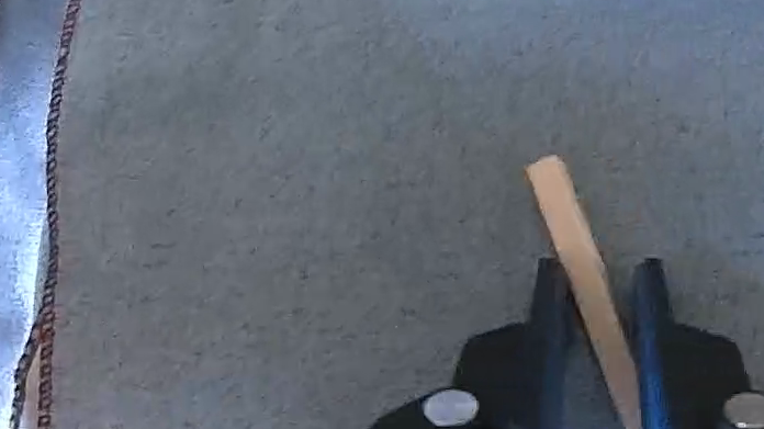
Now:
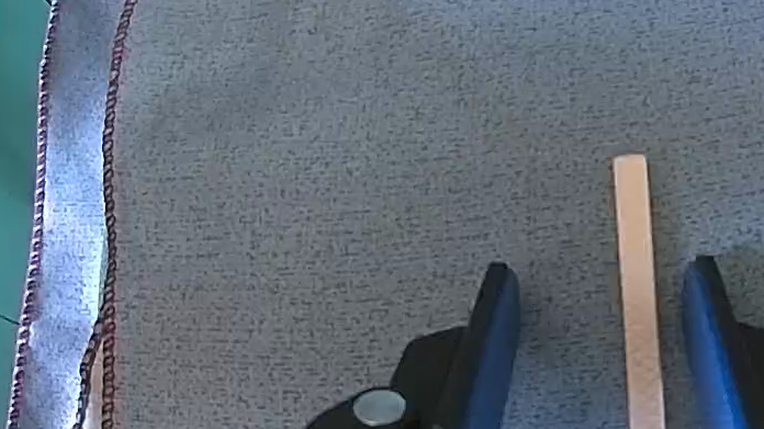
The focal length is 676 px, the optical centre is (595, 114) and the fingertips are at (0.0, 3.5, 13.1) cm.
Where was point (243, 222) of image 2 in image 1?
[195, 231]
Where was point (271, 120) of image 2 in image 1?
[232, 120]
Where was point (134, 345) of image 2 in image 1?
[74, 355]
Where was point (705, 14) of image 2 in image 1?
[700, 57]
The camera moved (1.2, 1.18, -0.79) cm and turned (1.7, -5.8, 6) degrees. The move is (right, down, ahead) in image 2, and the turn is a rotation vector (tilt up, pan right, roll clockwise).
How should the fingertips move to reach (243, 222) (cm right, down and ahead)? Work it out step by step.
Same point in image 1: (195, 231)
Lens distortion: too large to triangulate
Estimated depth ~ 13.7 cm
Right of the camera ~ -8.0 cm
Down from the camera ~ 2.4 cm
Offset = (right, down, depth) - fingertips = (-8.0, 2.4, 13.7) - (0.0, 3.5, 13.1) = (-8.0, -1.1, 0.6) cm
Would closing now pinch that exact spot? no
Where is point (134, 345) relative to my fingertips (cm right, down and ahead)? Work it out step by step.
Same point in image 1: (74, 355)
Lens distortion: too large to triangulate
Estimated depth ~ 11.9 cm
Right of the camera ~ -10.3 cm
Down from the camera ~ 5.2 cm
Offset = (right, down, depth) - fingertips = (-10.3, 5.2, 11.9) - (0.0, 3.5, 13.1) = (-10.3, 1.7, -1.2) cm
Would closing now pinch that exact spot? no
